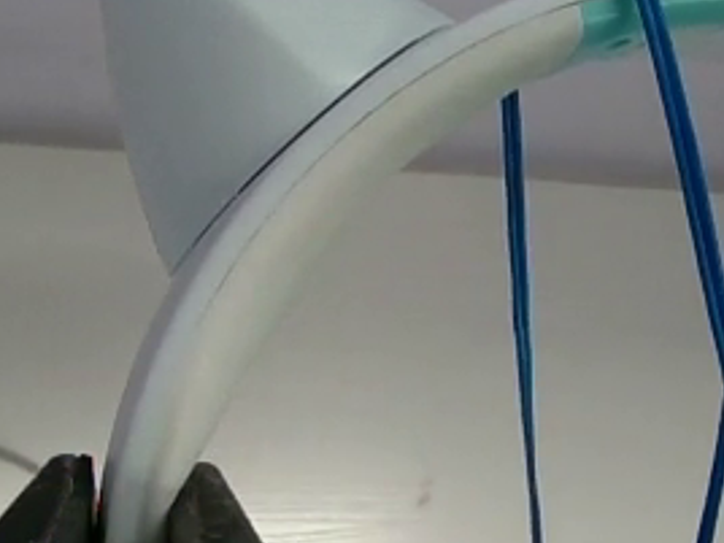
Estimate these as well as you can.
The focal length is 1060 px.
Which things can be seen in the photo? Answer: Curved white tube, teal section, blue cords, pale grey angled panel, dark gripper fingers
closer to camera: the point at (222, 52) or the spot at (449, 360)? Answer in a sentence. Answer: That's the point at (222, 52).
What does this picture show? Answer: A curved white tube with a teal section and blue cords hanging near it is seen close up, with dark gripper fingers at the lower left and a pale surface behind.
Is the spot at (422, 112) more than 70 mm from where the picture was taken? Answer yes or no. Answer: yes
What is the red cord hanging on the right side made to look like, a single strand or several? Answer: The hanging cords are blue, not red, and there are several strands.
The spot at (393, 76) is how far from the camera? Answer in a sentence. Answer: I'd estimate 128 mm.
